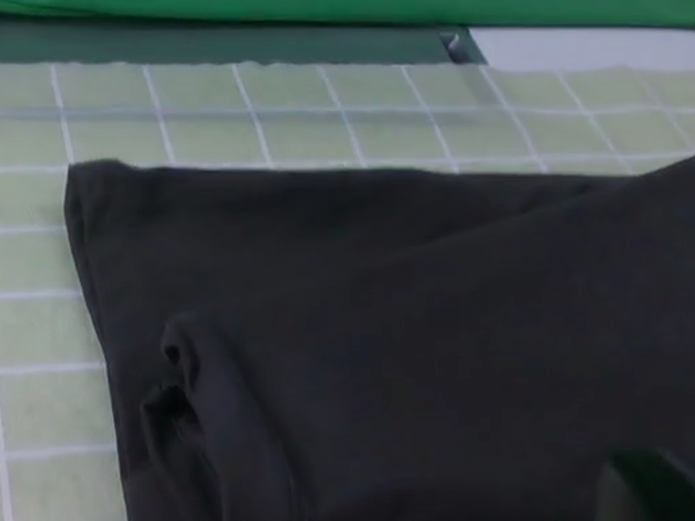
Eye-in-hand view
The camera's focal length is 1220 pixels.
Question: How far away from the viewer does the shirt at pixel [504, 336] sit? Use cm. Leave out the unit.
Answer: 45.3

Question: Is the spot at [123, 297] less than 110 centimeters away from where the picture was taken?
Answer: Yes

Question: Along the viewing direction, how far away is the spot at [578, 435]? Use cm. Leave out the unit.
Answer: 43.0

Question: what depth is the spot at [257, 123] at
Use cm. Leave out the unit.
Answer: 60.4

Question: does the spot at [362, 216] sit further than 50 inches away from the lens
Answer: No

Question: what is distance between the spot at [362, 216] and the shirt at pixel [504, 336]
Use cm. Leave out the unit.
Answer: 11.7

